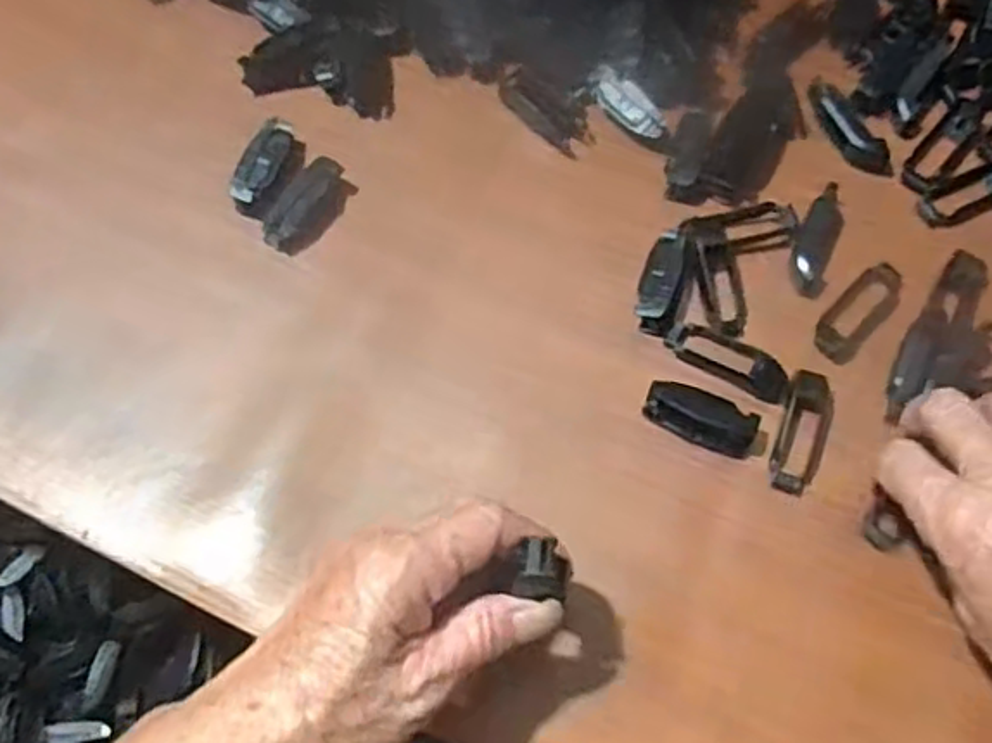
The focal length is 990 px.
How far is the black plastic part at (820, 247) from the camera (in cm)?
46.4
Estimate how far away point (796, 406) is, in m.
0.424
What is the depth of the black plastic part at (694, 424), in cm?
42.4
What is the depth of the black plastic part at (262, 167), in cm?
47.8
